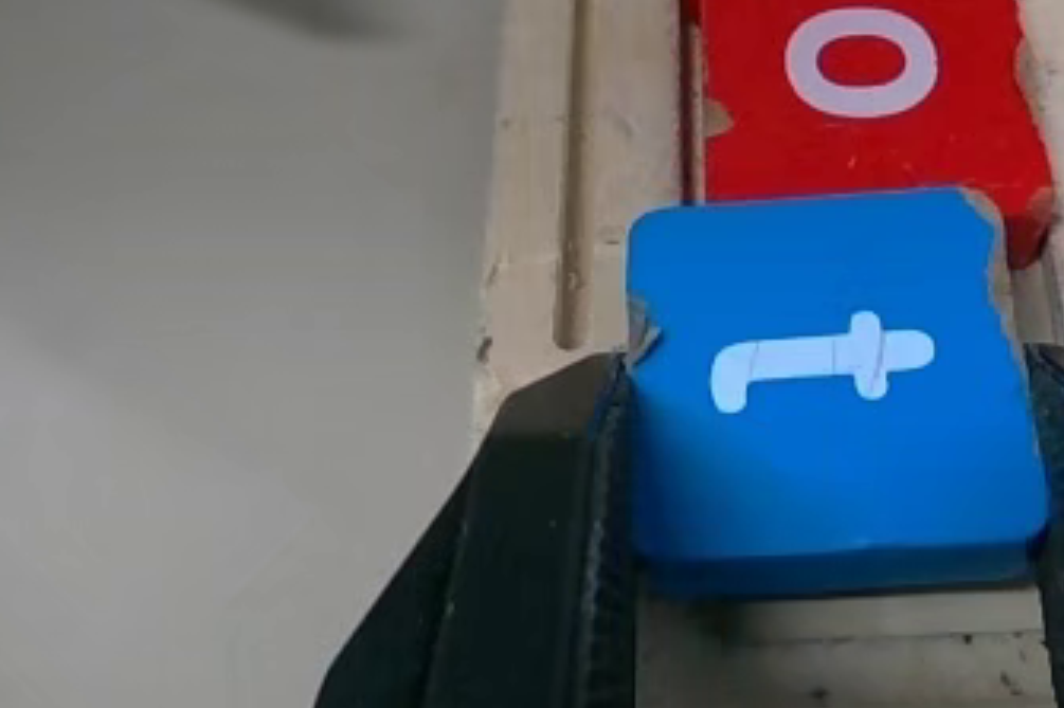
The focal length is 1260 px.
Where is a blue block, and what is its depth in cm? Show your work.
Pixel: (836, 439)
Edge pixels: (818, 197), (846, 589)
Size in the image = √((846 − 818)² + (589 − 197)²) = 393 px
Actual size ≈ 3.0 cm
Depth = focal length × actual size / size in the image = 1260 × 3.0 / 393 = 9.6 cm
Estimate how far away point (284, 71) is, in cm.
13.0
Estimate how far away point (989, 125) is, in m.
0.108
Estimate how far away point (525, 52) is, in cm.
12.7
